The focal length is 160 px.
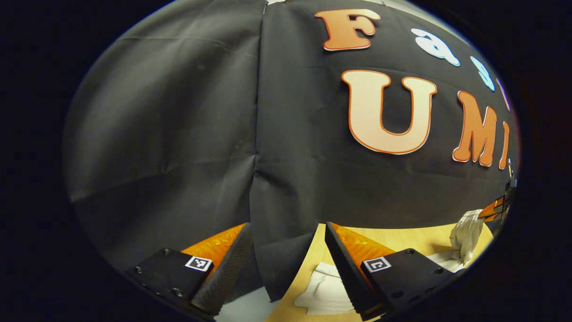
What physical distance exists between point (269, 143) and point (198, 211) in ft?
1.075

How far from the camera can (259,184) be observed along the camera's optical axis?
523 mm

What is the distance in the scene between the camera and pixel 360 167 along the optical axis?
48.9 centimetres

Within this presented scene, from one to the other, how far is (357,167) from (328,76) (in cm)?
37.7

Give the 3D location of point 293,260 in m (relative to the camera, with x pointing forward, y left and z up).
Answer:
(0.570, -0.032, -0.523)

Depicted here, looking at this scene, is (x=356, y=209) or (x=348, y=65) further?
(x=356, y=209)

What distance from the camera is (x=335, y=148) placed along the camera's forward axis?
506mm

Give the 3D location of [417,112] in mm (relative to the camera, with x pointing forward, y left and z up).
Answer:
(337, -424, 178)

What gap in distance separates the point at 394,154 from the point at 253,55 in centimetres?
61.1

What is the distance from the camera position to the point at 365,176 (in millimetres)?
489

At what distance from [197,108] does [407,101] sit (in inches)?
24.75

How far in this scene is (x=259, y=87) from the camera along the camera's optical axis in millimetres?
439

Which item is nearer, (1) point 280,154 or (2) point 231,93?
(2) point 231,93

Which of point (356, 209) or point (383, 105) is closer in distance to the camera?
point (383, 105)

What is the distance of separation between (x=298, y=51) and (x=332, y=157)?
0.465 metres

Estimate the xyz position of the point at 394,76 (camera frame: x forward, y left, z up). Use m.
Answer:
(0.337, -0.354, 0.317)

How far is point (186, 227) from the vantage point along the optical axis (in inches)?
13.16

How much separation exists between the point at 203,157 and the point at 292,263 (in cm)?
63.7

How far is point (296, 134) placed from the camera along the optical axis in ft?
1.631

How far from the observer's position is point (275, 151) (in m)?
0.497

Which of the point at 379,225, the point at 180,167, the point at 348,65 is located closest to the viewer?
the point at 180,167

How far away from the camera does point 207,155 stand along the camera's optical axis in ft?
1.244

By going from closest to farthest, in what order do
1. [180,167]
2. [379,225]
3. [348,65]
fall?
1. [180,167]
2. [348,65]
3. [379,225]
